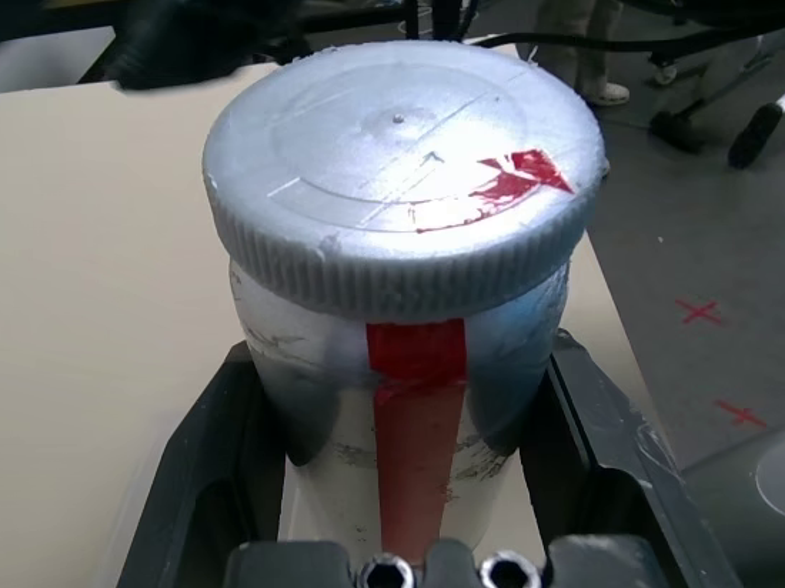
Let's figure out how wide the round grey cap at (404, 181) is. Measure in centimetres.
5.0
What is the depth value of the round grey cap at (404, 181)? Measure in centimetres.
7.0
